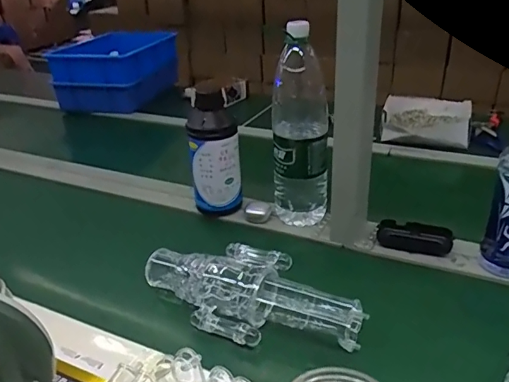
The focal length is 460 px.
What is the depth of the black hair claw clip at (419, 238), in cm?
73.2
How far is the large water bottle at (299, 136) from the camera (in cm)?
74.6
